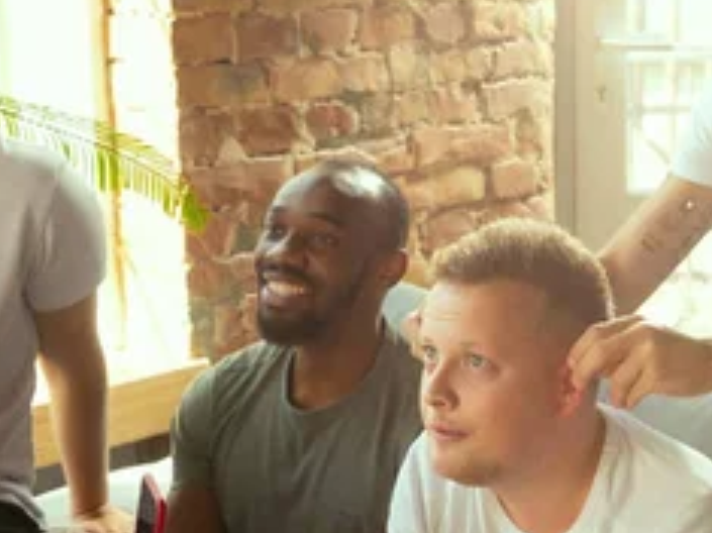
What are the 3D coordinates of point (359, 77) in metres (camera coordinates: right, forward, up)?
(0.01, 3.82, 0.38)

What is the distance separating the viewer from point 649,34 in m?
4.39

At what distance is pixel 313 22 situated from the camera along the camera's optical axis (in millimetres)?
3735

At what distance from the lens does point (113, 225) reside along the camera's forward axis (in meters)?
3.72

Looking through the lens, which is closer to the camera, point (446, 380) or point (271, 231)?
point (446, 380)

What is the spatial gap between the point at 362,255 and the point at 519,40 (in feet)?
5.49

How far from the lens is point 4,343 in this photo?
2.69 m

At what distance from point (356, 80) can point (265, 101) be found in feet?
0.79

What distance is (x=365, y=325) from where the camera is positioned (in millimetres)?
2587

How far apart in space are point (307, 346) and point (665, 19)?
213 centimetres

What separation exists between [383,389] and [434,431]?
1.76ft

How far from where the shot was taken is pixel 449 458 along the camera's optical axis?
2.00 meters

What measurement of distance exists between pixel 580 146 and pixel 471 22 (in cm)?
49

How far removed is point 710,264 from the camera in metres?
4.77

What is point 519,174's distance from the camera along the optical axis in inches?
165

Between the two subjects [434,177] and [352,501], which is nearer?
[352,501]

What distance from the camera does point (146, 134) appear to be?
141 inches

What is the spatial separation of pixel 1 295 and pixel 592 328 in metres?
1.02

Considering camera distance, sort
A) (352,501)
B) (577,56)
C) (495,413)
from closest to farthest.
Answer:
1. (495,413)
2. (352,501)
3. (577,56)

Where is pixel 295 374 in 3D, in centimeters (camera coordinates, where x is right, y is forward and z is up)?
(-8, 262, -15)

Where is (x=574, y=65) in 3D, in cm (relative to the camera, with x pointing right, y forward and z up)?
(50, 434, 47)

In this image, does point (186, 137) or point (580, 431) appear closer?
point (580, 431)

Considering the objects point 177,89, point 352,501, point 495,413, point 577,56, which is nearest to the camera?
point 495,413
